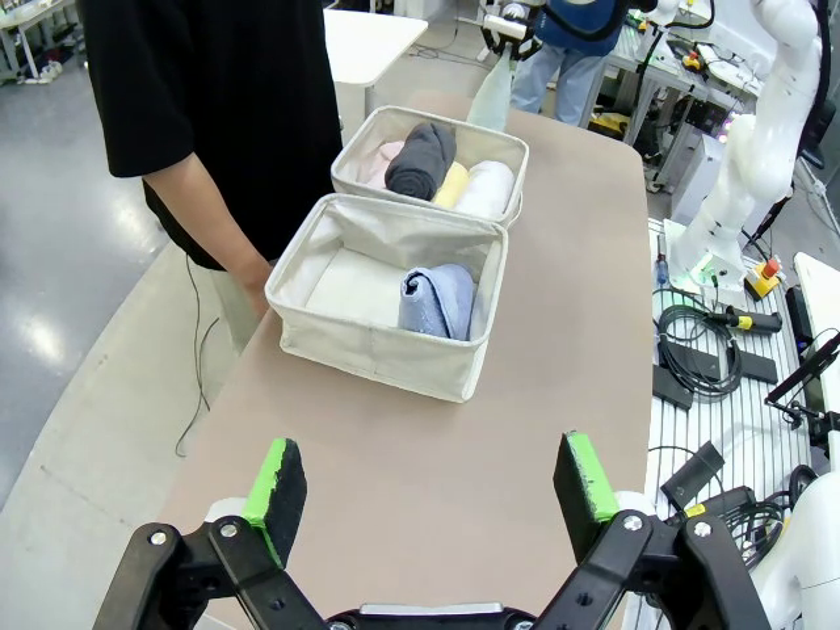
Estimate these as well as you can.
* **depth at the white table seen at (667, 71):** 1.780 m
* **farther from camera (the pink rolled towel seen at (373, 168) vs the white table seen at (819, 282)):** The white table
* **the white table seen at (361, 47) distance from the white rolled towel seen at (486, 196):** 0.874 m
